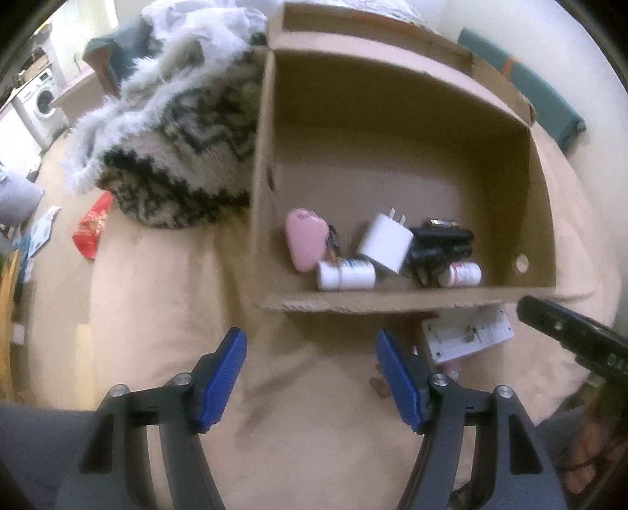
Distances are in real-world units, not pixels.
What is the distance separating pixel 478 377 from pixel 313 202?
25.1cm

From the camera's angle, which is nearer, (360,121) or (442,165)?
(360,121)

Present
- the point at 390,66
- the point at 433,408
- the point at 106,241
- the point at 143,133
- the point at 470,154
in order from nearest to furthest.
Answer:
the point at 433,408
the point at 390,66
the point at 143,133
the point at 106,241
the point at 470,154

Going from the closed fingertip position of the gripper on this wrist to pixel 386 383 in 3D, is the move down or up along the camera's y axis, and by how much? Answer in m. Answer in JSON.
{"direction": "down", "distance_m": 0.068}

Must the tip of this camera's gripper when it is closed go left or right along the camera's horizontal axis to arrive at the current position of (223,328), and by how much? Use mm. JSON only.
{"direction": "left", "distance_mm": 74}

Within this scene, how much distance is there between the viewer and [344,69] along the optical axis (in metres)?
0.14

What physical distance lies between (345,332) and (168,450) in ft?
0.57

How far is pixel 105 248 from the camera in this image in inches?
8.41

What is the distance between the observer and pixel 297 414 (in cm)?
17.0

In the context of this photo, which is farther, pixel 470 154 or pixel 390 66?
pixel 470 154

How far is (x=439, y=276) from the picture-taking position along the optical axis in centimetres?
22.0

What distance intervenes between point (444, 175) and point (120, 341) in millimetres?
398

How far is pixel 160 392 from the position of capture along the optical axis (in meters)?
0.06

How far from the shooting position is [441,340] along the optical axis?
190 millimetres

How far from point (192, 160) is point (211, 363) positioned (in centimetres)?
18.3

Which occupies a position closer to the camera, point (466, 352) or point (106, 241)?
point (466, 352)

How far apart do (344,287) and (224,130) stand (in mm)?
188

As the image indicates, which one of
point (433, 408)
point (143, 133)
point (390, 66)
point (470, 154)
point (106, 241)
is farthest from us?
point (470, 154)

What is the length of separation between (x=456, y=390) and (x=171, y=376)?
0.688 feet

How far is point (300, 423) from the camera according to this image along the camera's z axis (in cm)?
16.7

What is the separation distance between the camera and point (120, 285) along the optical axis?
197mm

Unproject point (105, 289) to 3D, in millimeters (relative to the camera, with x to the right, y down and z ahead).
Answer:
(-226, 26, 194)

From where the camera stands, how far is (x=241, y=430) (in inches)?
6.31

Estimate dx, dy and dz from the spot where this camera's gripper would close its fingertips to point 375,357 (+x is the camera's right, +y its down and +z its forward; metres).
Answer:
(0.056, 0.044, 0.063)

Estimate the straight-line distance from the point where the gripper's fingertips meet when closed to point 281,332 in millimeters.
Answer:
72

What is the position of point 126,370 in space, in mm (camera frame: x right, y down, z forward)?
(-177, 100, 166)

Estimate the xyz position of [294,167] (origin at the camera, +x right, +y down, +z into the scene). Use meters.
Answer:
(-0.016, -0.097, 0.224)
